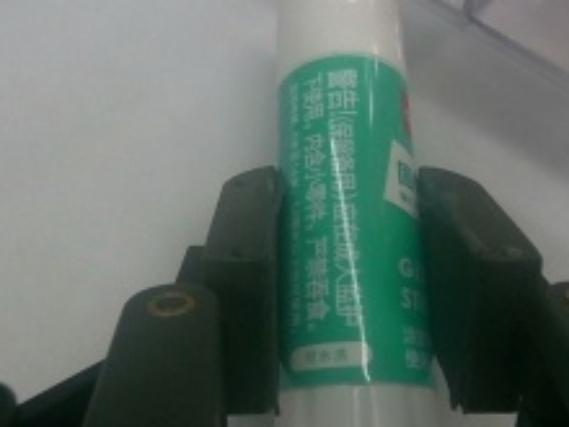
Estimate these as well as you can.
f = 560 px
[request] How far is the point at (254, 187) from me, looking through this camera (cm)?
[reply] 9.1 cm
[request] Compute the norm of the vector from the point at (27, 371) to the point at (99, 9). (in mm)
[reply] 91 mm
